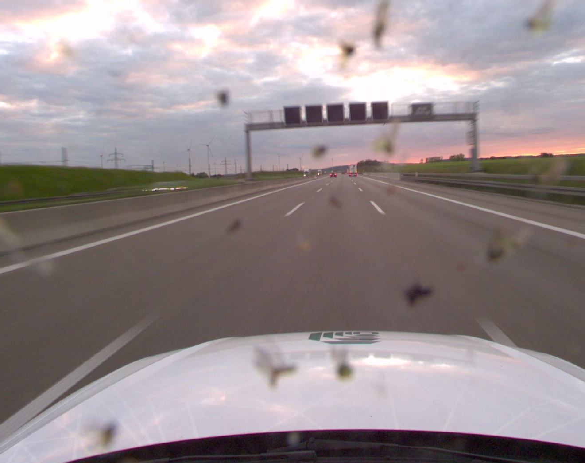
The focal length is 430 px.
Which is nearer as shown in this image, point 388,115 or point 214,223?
point 214,223

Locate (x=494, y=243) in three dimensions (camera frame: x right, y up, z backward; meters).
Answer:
(4.34, -0.27, -8.90)

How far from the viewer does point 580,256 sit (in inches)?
287

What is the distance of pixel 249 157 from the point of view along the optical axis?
121 ft

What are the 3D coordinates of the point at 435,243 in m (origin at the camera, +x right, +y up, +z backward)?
(3.20, -0.26, -9.38)

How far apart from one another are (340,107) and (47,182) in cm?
3234

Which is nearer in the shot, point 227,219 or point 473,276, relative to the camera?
point 473,276

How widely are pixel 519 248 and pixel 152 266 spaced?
7.02 meters

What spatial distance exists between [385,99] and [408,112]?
2.45 metres

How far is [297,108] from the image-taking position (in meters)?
35.4

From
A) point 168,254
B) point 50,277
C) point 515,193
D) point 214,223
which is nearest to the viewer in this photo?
point 50,277

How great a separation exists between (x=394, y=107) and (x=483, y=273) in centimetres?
3065

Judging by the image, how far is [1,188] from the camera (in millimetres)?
41016

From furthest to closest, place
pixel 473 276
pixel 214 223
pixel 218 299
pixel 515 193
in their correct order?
pixel 515 193 → pixel 214 223 → pixel 473 276 → pixel 218 299

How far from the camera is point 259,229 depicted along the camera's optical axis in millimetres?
12963

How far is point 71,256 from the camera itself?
9609mm

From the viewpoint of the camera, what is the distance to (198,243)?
1073 cm

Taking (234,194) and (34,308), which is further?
(234,194)

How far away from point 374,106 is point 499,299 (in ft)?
104

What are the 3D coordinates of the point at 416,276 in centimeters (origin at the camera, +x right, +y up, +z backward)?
(190, -66, -650)

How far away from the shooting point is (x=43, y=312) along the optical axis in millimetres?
5688

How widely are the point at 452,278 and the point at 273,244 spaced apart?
4.79 m

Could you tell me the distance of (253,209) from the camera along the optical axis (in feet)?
68.4
